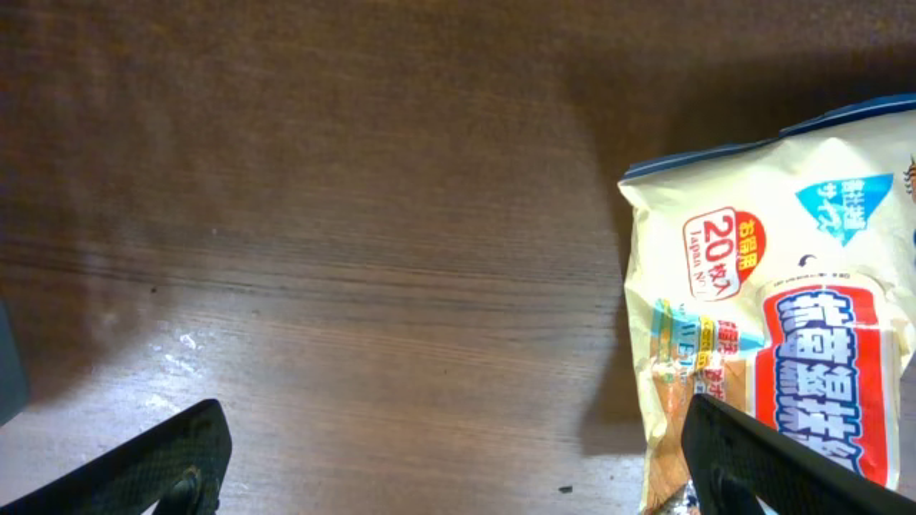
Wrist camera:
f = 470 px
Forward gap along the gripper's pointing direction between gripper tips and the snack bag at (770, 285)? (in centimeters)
9.7 cm.
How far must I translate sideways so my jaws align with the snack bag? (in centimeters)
13.0 cm to the right, roughly.
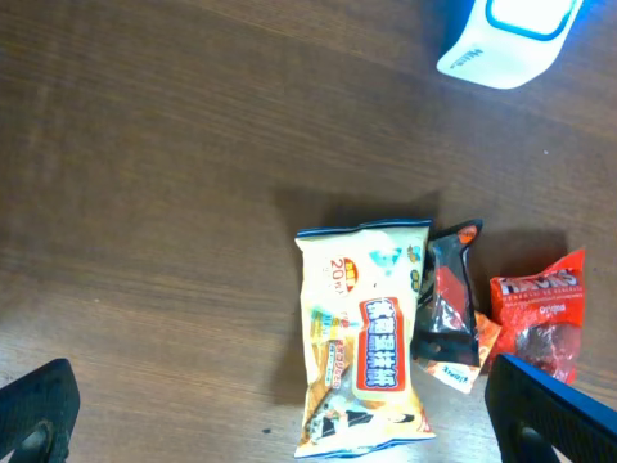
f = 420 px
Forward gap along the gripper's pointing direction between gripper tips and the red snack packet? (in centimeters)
26.0 cm.
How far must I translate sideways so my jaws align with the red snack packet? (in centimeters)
24.5 cm to the right, roughly.
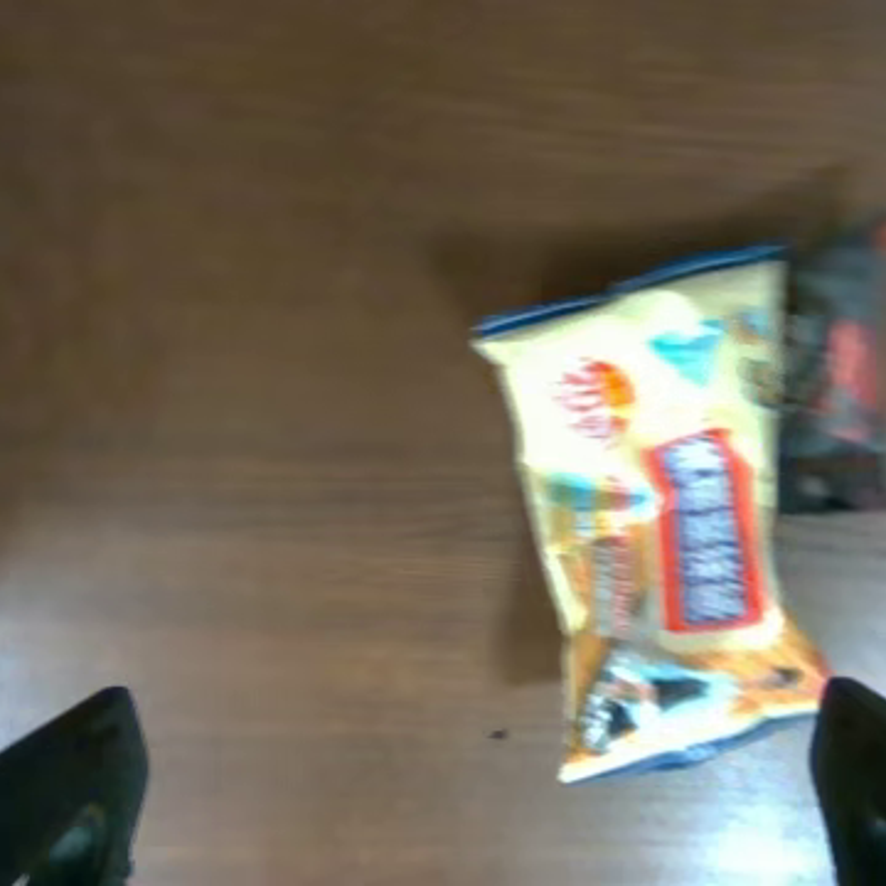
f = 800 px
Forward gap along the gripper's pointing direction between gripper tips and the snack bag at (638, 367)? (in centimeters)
24.2 cm.
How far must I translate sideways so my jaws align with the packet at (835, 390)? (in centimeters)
14.7 cm to the right, roughly.
